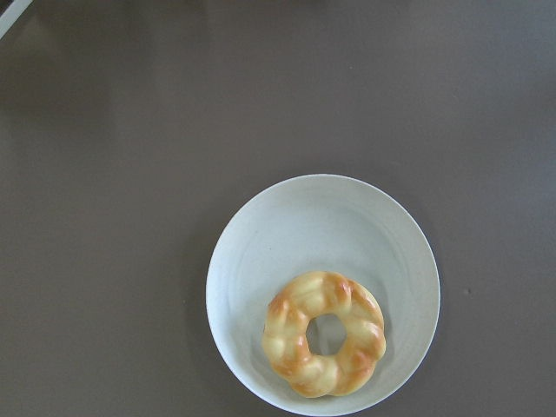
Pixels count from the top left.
Prompt: Is distance camera to the round off-white plate at [304, 225] smaller than 300 millimetres?
(A) Yes
(B) No
Response: B

Prompt: how far away is the spot at [490, 60] from the camera in this shot
(A) 1565 millimetres
(B) 799 millimetres
(C) 408 millimetres
Response: C

Prompt: Next, the distance between the round off-white plate at [304, 225] and the donut at [323, 335].
(A) 99 millimetres
(B) 53 millimetres
Response: A

Prompt: Estimate depth: the spot at [391, 132].
(A) 390 millimetres
(B) 217 millimetres
Response: A

Prompt: How much distance separates the camera from the donut at [323, 335]?
(A) 357 millimetres
(B) 196 millimetres
Response: A

Prompt: Check whether the distance from the camera to the spot at [546, 80] exceeds 730 millimetres.
(A) Yes
(B) No
Response: B

